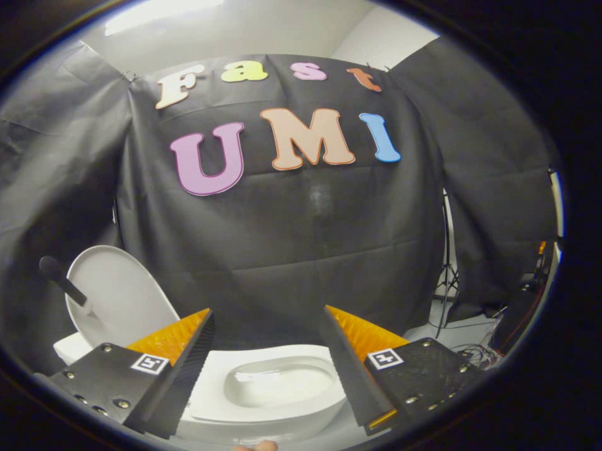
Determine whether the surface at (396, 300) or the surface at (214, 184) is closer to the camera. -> The surface at (214, 184).
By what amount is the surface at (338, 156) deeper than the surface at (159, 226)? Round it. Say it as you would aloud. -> Thirteen centimetres.
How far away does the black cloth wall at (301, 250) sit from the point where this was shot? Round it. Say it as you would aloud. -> Seventy-five centimetres.
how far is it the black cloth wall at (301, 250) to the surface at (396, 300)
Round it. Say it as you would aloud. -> Fifty-three centimetres.
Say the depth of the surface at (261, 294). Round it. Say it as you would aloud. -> Seventy-one centimetres.
